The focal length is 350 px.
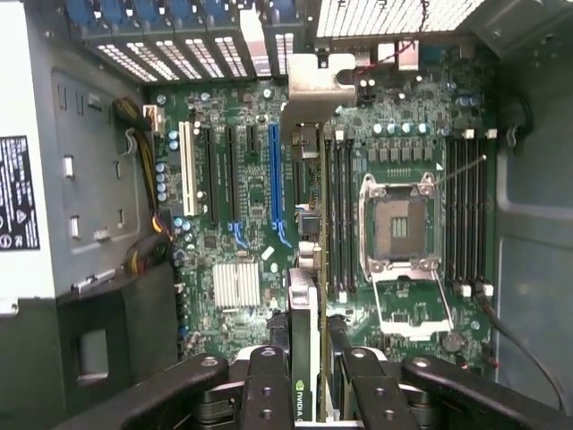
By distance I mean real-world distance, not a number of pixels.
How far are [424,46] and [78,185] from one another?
0.301m

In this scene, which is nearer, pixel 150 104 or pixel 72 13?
pixel 72 13

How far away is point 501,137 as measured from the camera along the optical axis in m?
0.322

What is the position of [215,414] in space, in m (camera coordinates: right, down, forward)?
(-0.019, 0.052, 0.094)

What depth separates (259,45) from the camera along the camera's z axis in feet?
0.825

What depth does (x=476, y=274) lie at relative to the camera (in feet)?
1.108

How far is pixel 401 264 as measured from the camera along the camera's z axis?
33.6 centimetres

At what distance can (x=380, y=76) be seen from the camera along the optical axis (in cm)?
32.4

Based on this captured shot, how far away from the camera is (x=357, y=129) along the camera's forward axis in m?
0.331

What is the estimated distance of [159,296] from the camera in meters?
0.297

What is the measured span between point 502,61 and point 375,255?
20.9 centimetres

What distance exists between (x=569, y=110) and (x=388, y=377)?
0.257m

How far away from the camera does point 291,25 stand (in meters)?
0.221

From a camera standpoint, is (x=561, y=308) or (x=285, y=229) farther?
(x=285, y=229)

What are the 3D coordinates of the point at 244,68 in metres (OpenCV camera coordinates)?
(-0.034, -0.128, 0.297)

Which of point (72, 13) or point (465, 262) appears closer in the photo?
point (72, 13)

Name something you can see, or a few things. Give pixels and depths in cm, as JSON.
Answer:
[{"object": "gpu", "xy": [303, 358], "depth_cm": 13.3}, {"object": "motherboard", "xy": [243, 207], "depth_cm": 34.0}]

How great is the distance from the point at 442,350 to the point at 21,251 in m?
0.360
